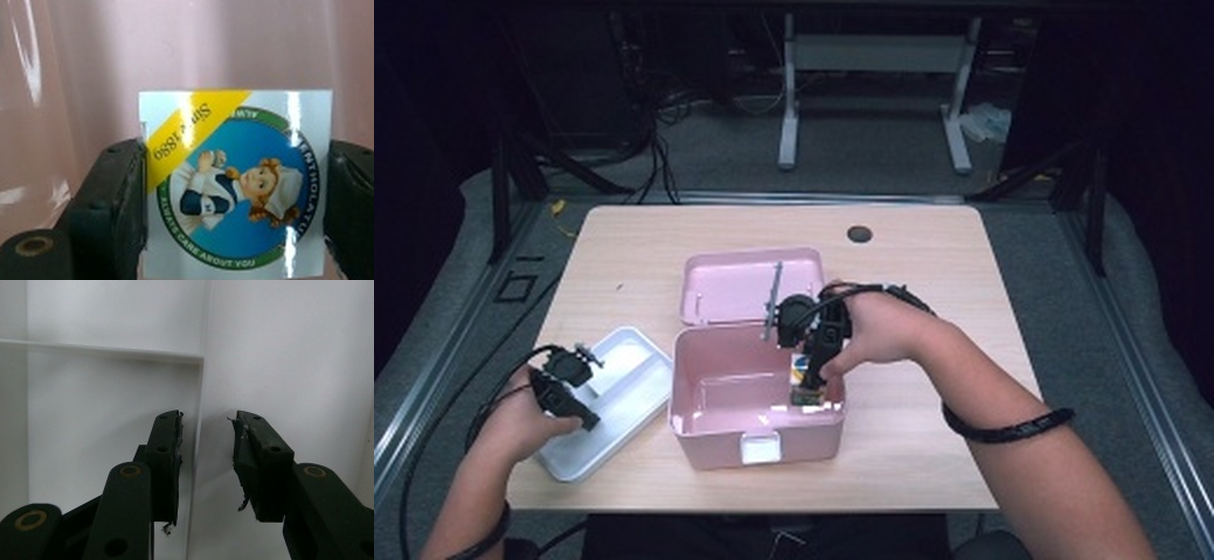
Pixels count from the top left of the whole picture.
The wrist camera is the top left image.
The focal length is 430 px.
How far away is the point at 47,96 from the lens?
0.713ft

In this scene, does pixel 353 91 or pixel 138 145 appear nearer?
pixel 138 145

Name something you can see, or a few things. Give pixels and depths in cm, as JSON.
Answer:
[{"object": "small square packet", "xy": [234, 181], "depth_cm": 10.1}]

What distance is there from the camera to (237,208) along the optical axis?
10.2 cm

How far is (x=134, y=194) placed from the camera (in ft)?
0.287

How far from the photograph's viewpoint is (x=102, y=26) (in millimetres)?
214

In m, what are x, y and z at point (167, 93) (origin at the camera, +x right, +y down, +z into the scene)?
(-0.004, -0.011, 0.099)

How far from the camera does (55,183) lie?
21.9 centimetres

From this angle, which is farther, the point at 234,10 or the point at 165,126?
the point at 234,10

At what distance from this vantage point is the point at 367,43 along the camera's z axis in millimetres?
201

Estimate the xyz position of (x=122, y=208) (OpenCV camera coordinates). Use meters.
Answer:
(-0.012, 0.013, 0.078)

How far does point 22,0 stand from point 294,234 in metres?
0.177

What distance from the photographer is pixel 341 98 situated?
21.5 centimetres

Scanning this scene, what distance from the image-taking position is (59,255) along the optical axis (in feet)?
0.221

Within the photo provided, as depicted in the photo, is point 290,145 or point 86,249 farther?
point 290,145

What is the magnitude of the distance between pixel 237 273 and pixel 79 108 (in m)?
0.141

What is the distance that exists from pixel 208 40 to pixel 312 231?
13.5 cm

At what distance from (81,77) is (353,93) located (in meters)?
0.137
